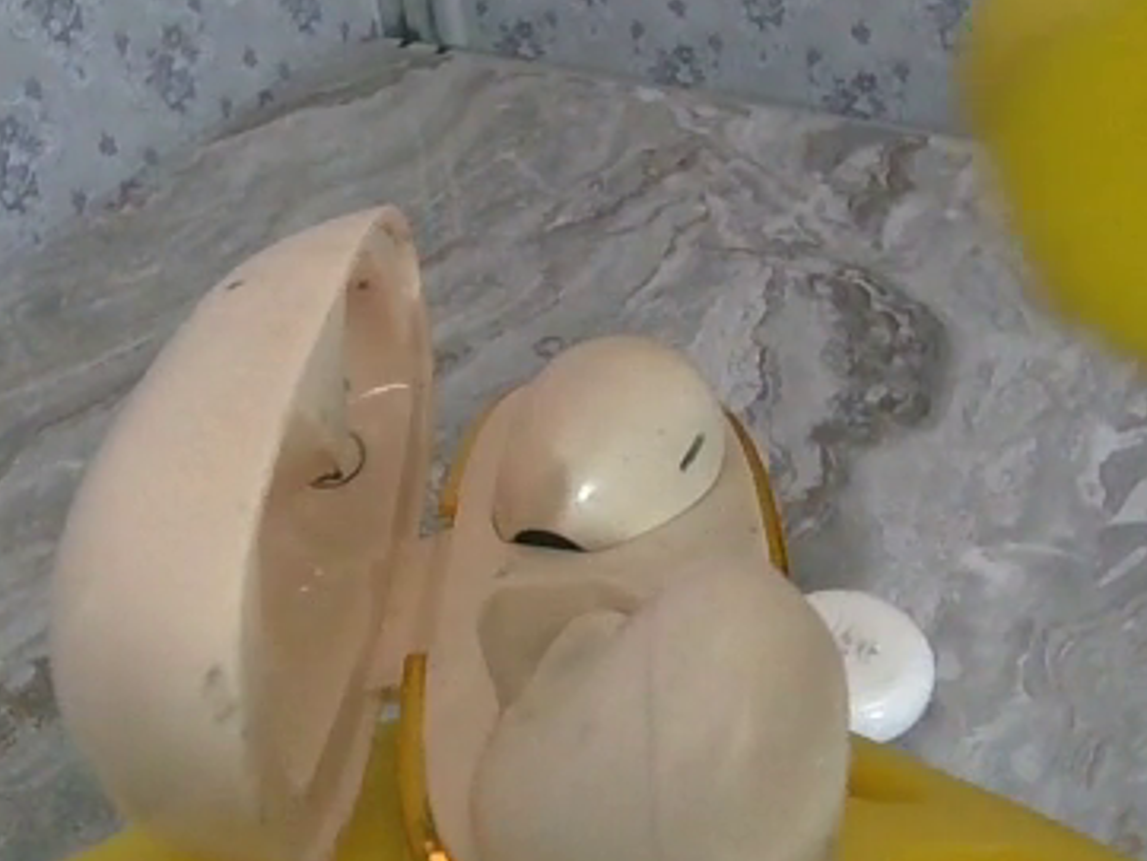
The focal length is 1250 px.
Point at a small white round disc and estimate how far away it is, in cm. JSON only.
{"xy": [875, 665], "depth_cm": 35.2}
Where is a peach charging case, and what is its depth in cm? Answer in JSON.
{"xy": [227, 560], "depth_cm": 6.1}
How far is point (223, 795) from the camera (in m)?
0.062
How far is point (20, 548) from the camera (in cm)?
44.0
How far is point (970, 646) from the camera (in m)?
0.379
